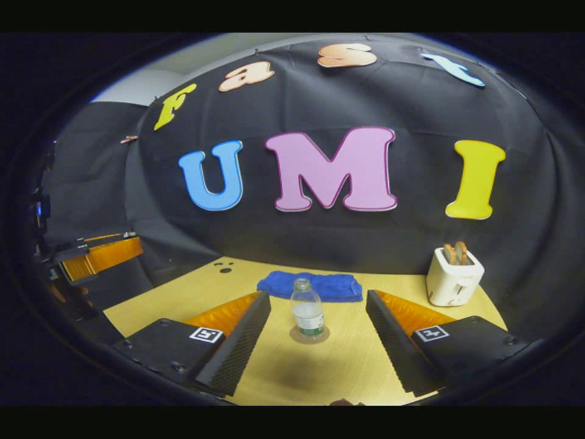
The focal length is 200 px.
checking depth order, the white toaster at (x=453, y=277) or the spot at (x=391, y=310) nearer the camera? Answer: spot at (x=391, y=310)
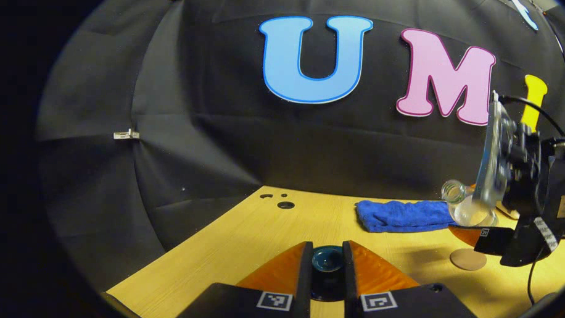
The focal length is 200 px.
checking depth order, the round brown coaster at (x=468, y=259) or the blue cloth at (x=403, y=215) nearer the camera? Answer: round brown coaster
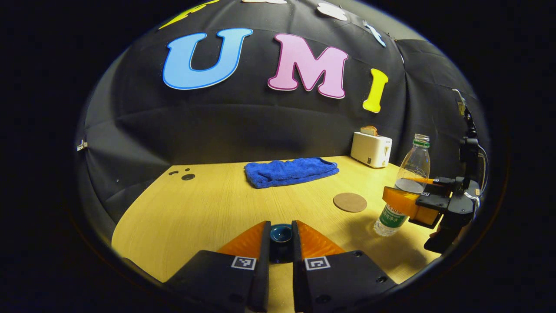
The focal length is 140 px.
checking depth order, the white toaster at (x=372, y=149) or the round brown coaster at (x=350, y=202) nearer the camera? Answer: round brown coaster
